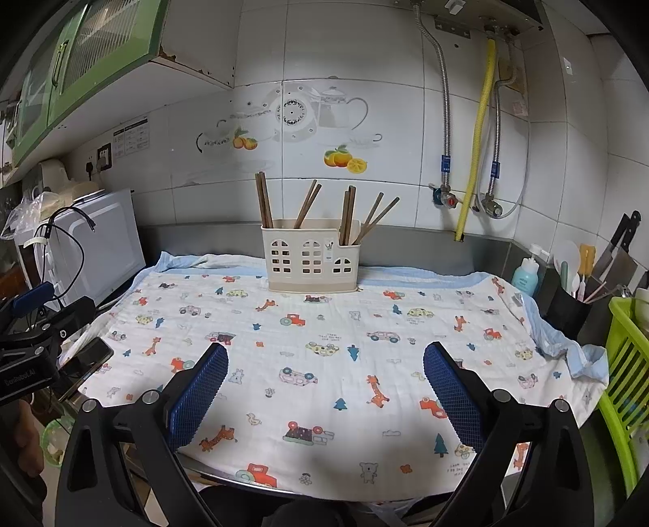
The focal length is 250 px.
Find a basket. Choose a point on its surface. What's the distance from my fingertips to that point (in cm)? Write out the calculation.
Where the fingertips would meet: pixel (326, 344), depth ≈ 12.9 cm
Basket: pixel (305, 260), depth ≈ 49.6 cm
Ahead = object depth - fingertip depth = 49.6 - 12.9 = 36.7 cm
Right of the fingertips ≈ -3.9 cm
Down from the fingertips ≈ -6.6 cm
Total distance = sqrt(ahead^2 + right^2 + down^2) = sqrt(36.7^2 + (-3.9)^2 + (-6.6)^2) = 37.5 cm
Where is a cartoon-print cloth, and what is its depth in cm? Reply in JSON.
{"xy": [325, 405], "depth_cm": 29.1}
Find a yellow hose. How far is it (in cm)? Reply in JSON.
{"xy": [476, 154], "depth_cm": 45.1}
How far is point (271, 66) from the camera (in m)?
0.43
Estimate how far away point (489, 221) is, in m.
0.57
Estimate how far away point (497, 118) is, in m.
0.40
